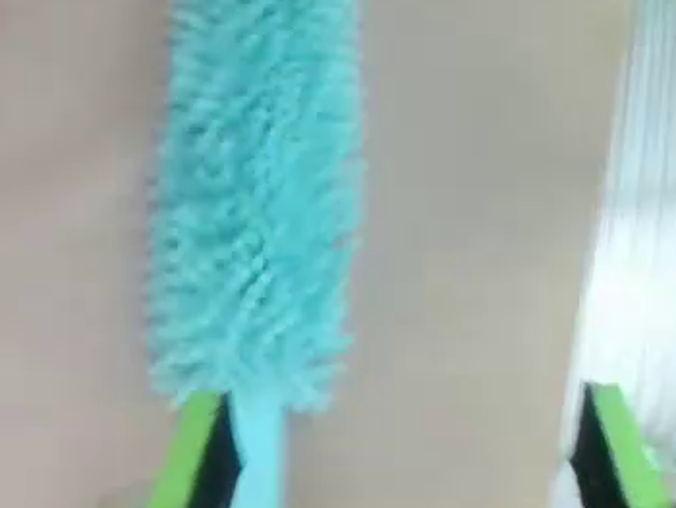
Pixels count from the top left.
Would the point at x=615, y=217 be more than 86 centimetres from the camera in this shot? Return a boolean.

False

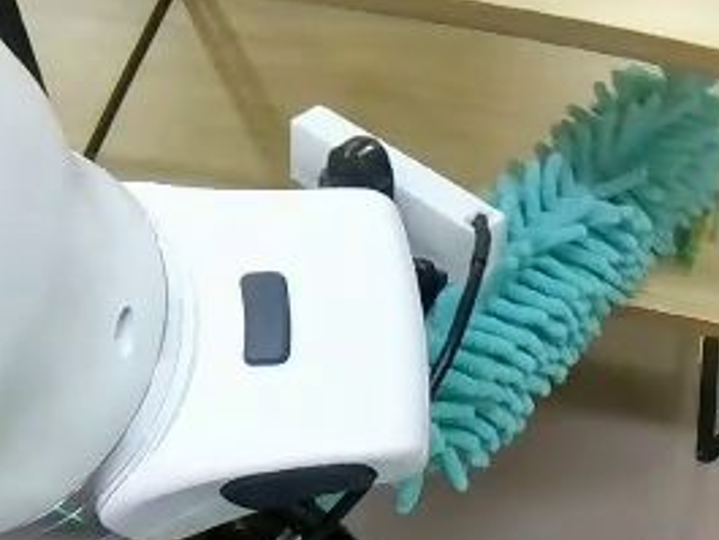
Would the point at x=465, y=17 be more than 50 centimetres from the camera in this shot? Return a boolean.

False

